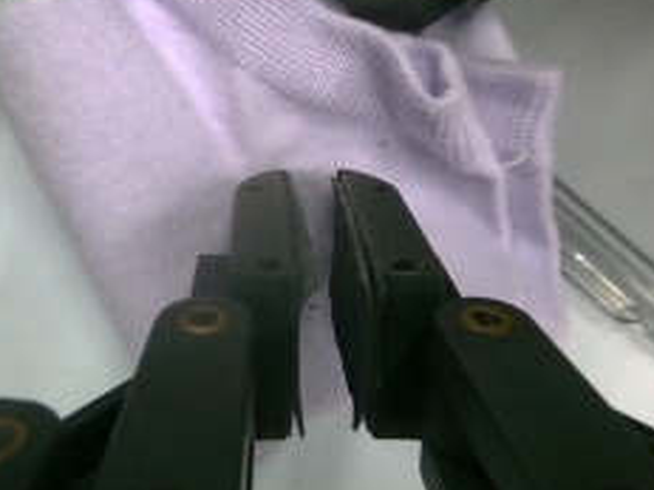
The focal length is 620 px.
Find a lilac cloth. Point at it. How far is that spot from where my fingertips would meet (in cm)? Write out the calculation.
Where the fingertips would meet: pixel (305, 224), depth ≈ 11.4 cm
Lilac cloth: pixel (191, 77), depth ≈ 9.6 cm
Ahead = object depth - fingertip depth = 9.6 - 11.4 = -1.8 cm
Right of the fingertips ≈ -1.9 cm
Down from the fingertips ≈ -2.4 cm
Distance = sqrt(ahead^2 + right^2 + down^2) = sqrt((-1.8)^2 + (-1.9)^2 + (-2.4)^2) = 3.6 cm
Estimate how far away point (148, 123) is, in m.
0.092
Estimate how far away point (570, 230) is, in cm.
13.7
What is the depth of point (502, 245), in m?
0.101
